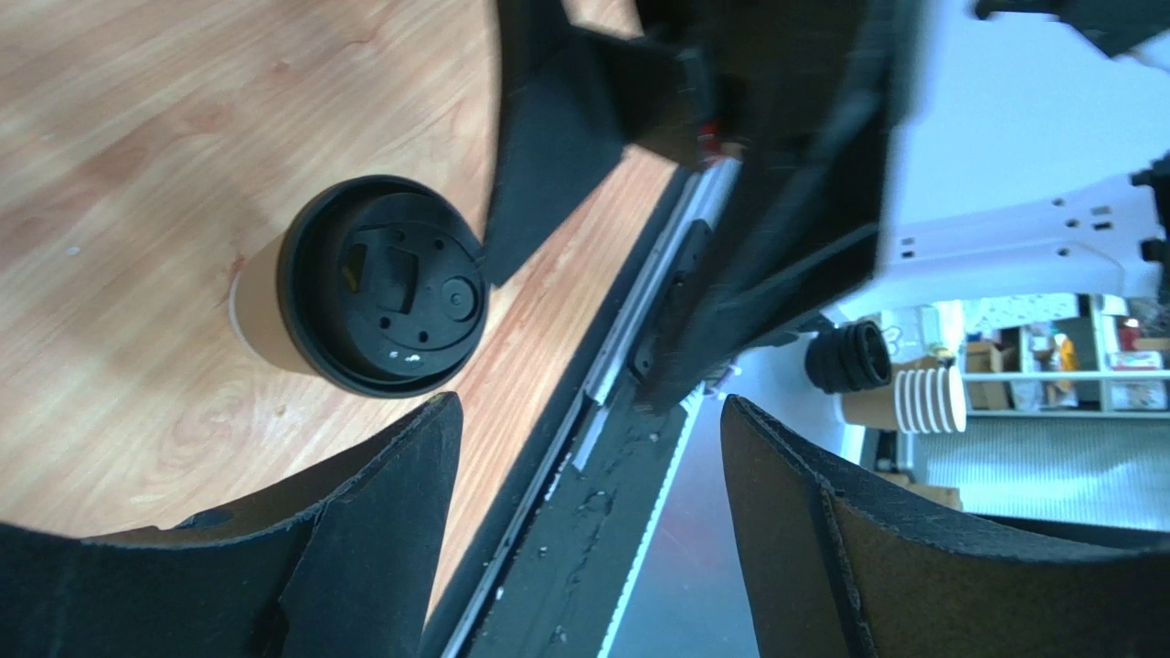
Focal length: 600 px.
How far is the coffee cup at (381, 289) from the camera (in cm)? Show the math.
Physical span ≈ 8.6 cm
Endpoints: (358, 178), (404, 397)
Span in the image = sqrt((404 - 358)^2 + (397 - 178)^2) = 224 px
Depth = focal length * physical span / span in the image = 600 * 8.6 / 224 = 23.0 cm
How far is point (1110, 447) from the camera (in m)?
3.57
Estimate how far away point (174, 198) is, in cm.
26.3
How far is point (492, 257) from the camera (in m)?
0.21
